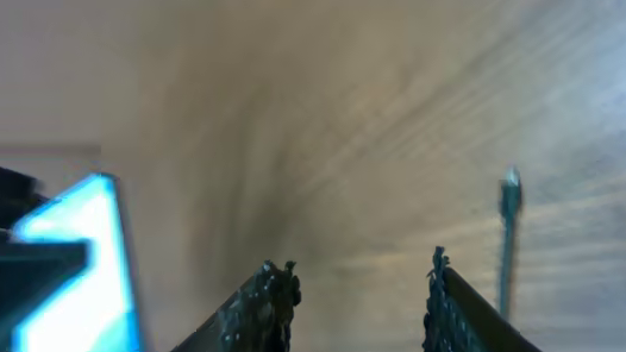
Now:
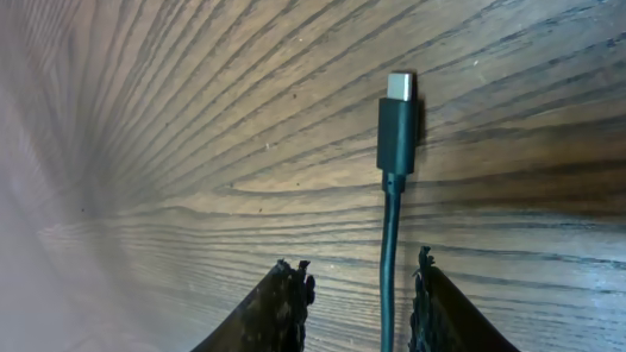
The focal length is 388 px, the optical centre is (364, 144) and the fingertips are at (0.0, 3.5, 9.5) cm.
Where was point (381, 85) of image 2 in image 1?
[502, 178]
